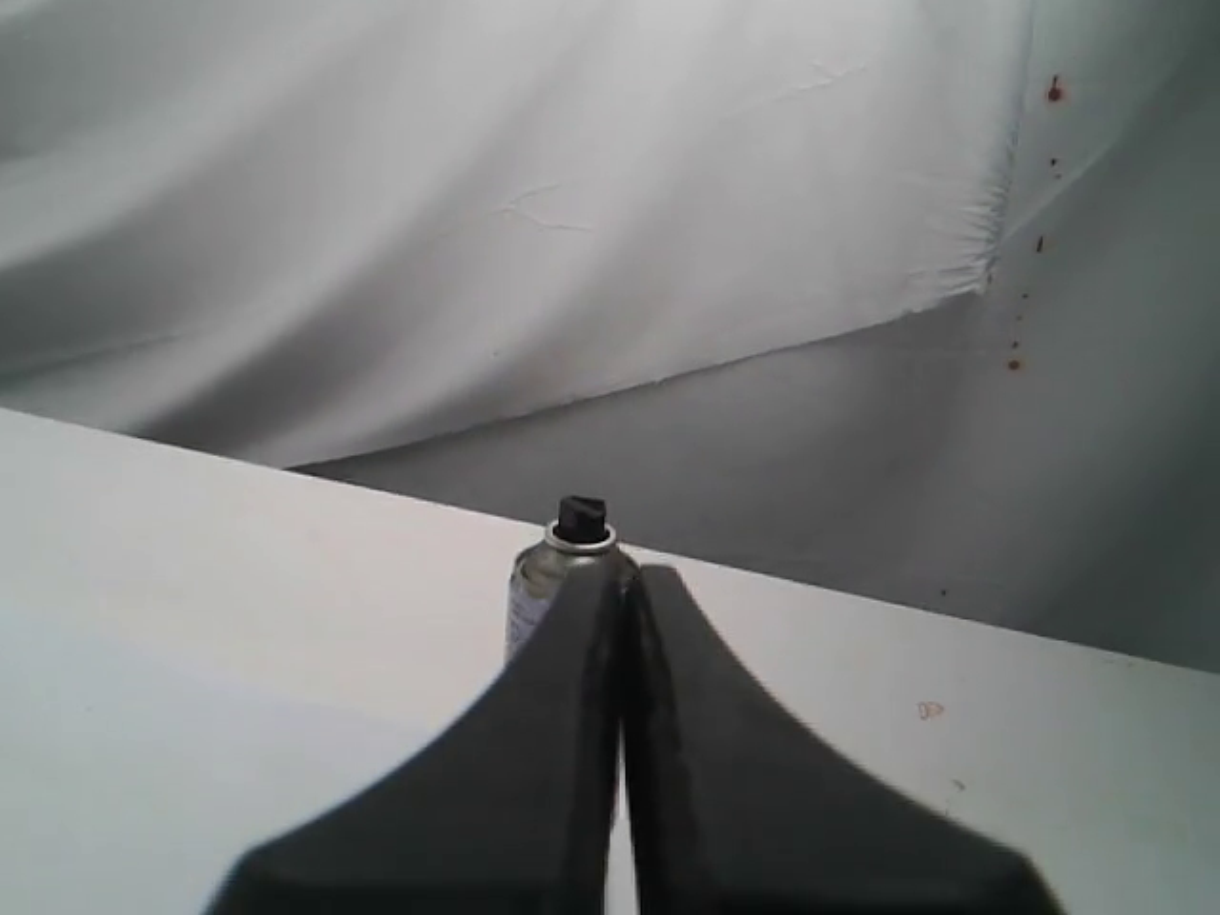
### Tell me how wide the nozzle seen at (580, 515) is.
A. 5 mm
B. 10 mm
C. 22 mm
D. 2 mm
C

